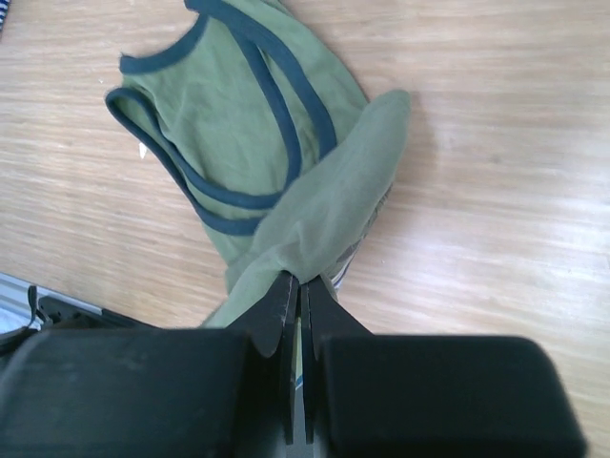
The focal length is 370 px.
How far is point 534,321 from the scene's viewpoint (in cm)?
29.7

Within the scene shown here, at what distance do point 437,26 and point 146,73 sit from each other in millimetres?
279

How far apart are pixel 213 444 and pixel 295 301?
0.076m

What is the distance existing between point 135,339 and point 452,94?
0.308 meters

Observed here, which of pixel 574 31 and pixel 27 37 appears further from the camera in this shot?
pixel 27 37

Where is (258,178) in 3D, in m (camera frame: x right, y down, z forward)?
(-0.047, -0.049, 0.370)

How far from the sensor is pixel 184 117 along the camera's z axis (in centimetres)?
39.2

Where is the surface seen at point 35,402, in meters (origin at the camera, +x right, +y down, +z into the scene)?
(-0.023, 0.015, 0.031)

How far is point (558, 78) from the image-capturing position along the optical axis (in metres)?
0.260

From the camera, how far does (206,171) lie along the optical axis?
0.389 metres

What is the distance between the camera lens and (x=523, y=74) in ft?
0.877

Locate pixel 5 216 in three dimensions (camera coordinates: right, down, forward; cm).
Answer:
(-46.6, -1.9, 57.1)

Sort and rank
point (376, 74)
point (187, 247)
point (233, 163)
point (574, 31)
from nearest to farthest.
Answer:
point (574, 31)
point (376, 74)
point (233, 163)
point (187, 247)

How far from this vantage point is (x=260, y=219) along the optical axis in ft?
1.192

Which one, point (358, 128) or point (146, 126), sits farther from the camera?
point (146, 126)

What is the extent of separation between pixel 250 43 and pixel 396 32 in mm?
128

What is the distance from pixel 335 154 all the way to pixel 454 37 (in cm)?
12.5

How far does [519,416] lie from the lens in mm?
30

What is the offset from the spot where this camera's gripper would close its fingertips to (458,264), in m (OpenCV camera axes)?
(0.131, 0.012, 0.163)

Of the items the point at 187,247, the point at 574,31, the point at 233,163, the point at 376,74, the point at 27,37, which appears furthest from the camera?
the point at 27,37

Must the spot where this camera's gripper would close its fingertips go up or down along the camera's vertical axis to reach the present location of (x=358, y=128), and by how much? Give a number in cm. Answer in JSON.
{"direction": "up", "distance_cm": 9.8}

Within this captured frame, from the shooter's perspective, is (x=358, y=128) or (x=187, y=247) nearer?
(x=358, y=128)

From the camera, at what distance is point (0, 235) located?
23.08 inches

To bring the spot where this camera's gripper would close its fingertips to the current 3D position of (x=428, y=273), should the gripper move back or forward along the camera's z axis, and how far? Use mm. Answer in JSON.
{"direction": "forward", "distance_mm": 175}

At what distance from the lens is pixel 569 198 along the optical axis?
271mm

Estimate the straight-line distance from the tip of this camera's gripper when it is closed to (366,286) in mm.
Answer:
213

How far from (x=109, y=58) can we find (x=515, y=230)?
0.455 meters
